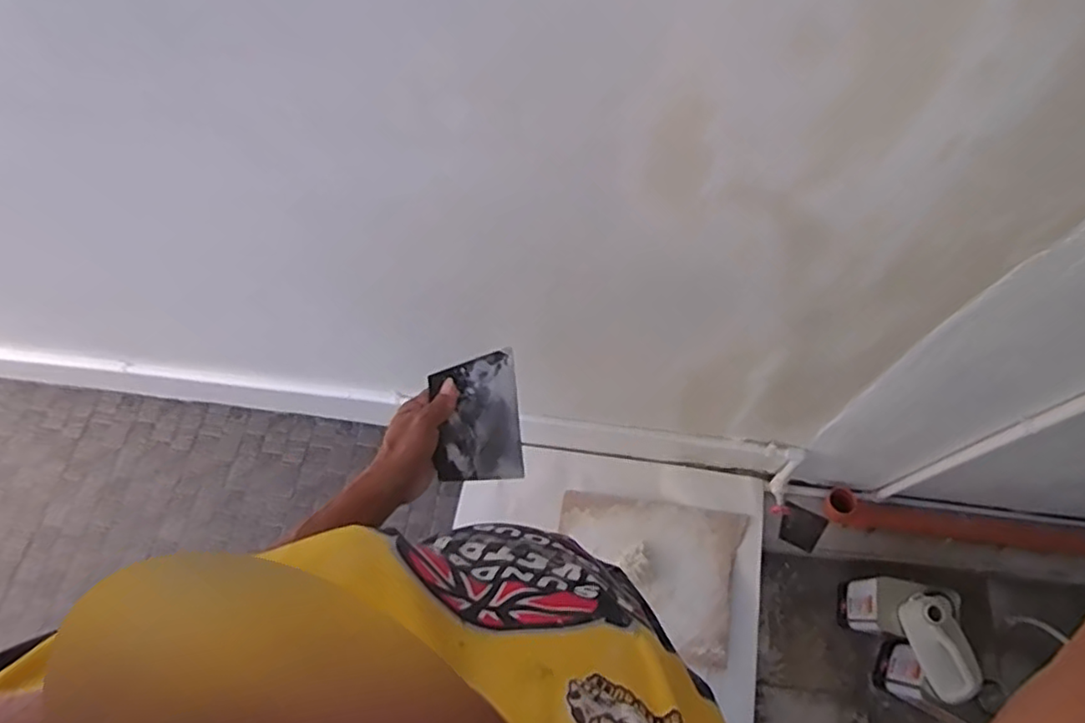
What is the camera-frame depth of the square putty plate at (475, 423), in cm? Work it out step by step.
Opposite edges: (493, 351), (492, 480)
Physical span across the view ≈ 14.3 cm
Span in pixels = √((493 − 492)² + (480 − 351)²) = 129 px
Focal length ≈ 610 px
Distance from the camera = focal length × physical span / span in pixels = 610 × 14.3 / 129 = 67.6 cm
